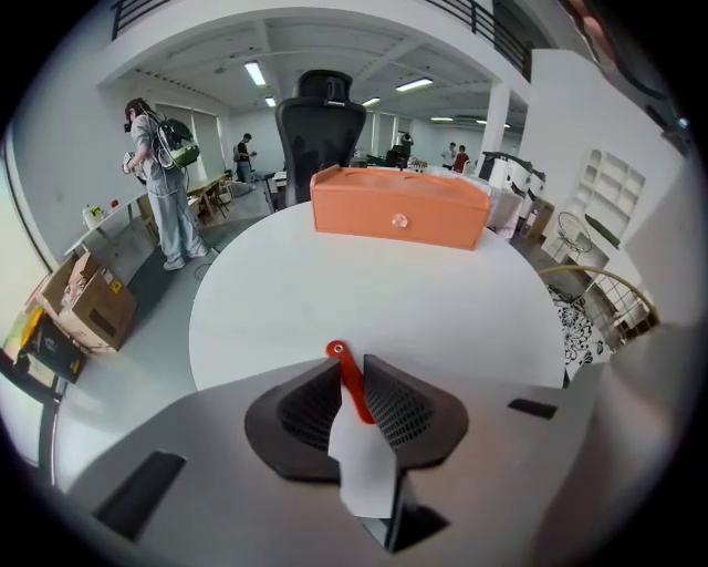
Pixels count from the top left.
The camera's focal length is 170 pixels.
camera-to-point (277, 254) minus camera-to-utility knife at (354, 397)? Answer: 101 mm
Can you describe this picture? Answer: A gripper's dark jaws are around a slim red object above a round white table with an orange box on it, in a large bright room where several people are standing in the background.
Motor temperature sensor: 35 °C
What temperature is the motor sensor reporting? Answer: The motor sensor is reporting 35 °C.
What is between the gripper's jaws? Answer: A slim red object
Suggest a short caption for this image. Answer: Gripper at a round white table
